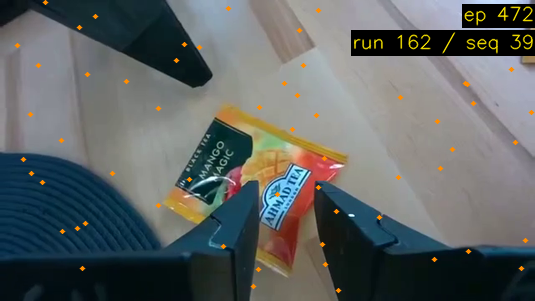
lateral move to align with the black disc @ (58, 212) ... 13.3 centimetres to the left
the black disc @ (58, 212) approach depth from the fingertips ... 3.9 centimetres
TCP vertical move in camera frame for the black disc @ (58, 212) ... down
